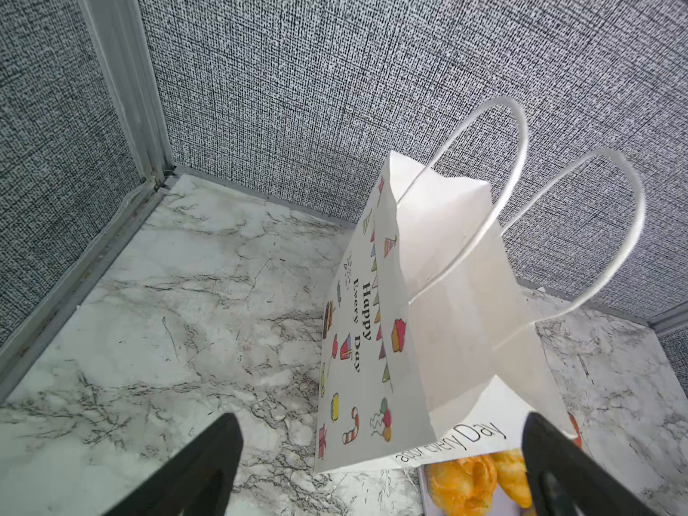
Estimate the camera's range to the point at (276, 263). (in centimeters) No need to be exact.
48 centimeters
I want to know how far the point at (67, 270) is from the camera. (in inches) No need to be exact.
18 inches
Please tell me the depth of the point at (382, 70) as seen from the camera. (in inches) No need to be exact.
16 inches
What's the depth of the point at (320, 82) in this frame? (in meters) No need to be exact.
0.43 meters
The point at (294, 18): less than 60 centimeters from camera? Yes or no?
yes
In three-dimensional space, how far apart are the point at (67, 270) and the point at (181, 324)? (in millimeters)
195 millimeters
